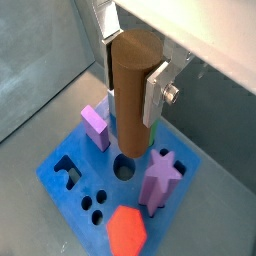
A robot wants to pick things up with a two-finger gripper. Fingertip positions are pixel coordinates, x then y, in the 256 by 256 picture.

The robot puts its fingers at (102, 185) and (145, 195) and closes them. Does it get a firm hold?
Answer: No

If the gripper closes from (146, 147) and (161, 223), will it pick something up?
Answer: Yes

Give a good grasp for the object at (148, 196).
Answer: [[137, 166], [179, 200]]

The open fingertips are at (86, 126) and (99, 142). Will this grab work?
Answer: No

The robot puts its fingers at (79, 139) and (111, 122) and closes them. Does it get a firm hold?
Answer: Yes

